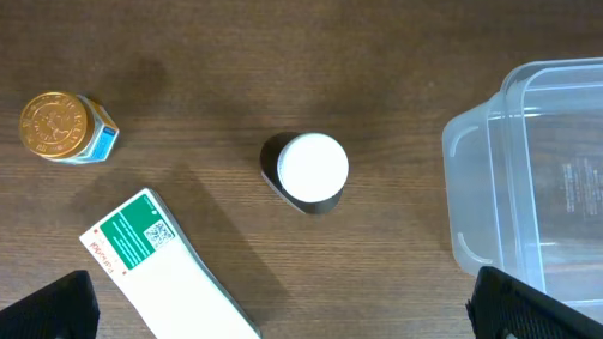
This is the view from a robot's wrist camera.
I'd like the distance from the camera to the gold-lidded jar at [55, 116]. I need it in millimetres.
220 mm
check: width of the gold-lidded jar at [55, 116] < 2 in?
Yes
